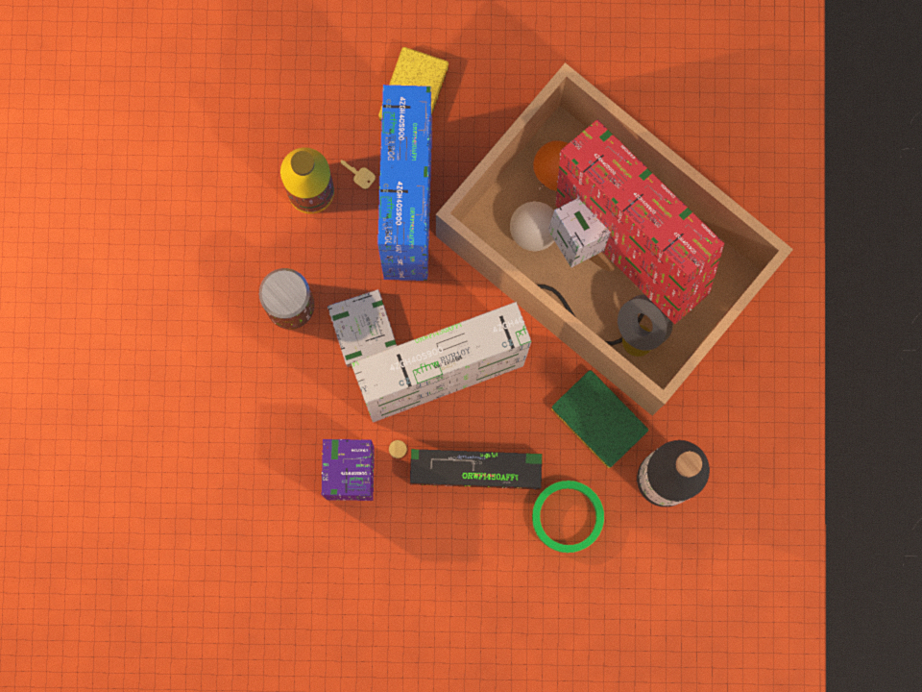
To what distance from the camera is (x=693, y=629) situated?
297.6cm

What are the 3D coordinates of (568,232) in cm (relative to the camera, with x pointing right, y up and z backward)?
(13.7, 14.6, -285.6)

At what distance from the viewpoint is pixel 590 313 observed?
119.00 inches

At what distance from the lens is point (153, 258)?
119.27 inches

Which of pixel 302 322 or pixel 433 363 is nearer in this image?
pixel 433 363

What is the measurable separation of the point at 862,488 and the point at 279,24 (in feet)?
4.25

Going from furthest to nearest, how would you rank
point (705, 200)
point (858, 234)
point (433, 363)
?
point (858, 234)
point (705, 200)
point (433, 363)

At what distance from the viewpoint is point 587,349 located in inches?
114.93

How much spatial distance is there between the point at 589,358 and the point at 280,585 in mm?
510

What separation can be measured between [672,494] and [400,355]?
1.271 ft

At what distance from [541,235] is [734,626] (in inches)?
22.82

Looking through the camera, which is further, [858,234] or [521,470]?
[858,234]

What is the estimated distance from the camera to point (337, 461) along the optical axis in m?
2.87

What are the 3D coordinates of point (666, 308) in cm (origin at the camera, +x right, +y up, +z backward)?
(26.5, 4.9, -289.0)

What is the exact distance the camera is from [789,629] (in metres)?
2.98

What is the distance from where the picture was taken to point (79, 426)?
300.1 cm

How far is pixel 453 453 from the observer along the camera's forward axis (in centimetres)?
296.2
